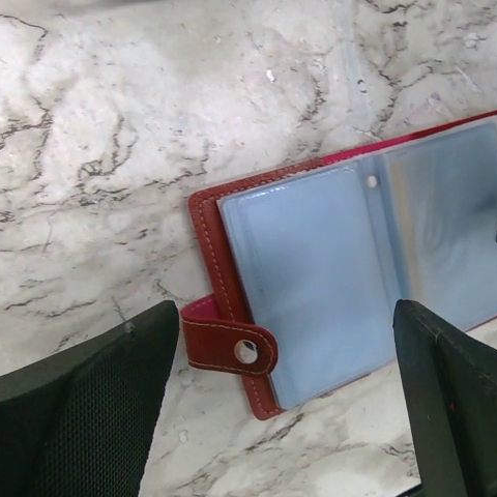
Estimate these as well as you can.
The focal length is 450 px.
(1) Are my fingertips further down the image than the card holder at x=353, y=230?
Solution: yes
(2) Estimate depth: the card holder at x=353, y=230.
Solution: 8.0 inches
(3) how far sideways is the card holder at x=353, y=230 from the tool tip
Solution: right: 1.1 inches
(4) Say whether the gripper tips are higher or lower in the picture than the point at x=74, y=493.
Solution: higher
